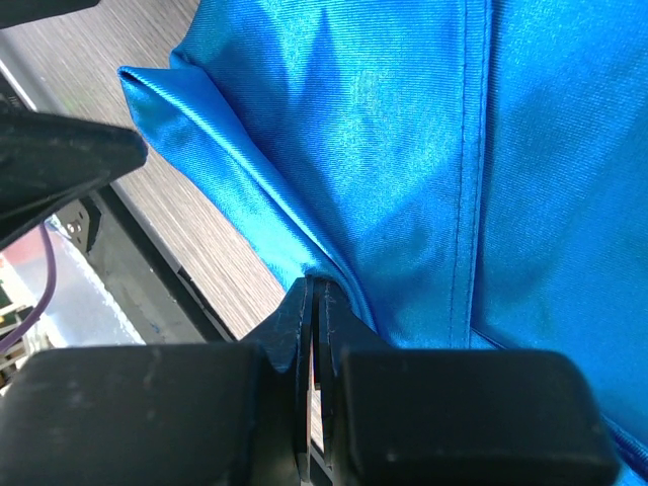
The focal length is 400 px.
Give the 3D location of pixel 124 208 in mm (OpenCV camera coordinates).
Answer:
(-151, -26, 294)

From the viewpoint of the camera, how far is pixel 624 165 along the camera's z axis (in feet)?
0.286

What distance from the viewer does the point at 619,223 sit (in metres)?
0.092

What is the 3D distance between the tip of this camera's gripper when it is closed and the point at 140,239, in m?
0.194

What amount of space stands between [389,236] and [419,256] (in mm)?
12

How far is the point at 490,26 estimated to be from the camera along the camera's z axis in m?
0.092

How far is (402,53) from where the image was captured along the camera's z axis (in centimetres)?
10.7

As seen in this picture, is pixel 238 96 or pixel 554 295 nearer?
pixel 554 295

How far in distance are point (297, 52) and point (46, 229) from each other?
388 mm

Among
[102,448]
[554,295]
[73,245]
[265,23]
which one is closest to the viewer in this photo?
[102,448]

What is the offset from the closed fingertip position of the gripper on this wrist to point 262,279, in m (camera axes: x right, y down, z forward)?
(-0.029, 0.001, 0.051)

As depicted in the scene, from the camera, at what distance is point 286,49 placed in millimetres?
129

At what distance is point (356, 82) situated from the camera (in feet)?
0.392

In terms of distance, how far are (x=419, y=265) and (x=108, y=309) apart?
35.7 cm

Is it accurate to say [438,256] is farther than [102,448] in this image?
Yes

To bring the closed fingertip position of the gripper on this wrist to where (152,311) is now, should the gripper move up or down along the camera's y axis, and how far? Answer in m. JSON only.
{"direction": "down", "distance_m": 0.037}

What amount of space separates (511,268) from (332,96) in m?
0.075

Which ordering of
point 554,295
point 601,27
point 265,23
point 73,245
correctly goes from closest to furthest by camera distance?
point 601,27, point 554,295, point 265,23, point 73,245

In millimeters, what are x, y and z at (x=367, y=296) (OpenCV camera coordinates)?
(15, 20, 148)

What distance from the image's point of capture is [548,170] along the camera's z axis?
3.83 inches

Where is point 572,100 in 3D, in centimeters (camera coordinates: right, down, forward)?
(5.6, -3.2, 8.9)

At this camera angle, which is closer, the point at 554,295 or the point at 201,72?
the point at 554,295

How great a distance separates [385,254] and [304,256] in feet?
0.099

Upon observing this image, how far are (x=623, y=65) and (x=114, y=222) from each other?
0.991 feet

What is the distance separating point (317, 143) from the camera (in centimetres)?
13.7

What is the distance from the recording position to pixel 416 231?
0.414ft

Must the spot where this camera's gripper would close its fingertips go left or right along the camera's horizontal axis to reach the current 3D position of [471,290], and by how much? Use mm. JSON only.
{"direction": "right", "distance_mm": 48}
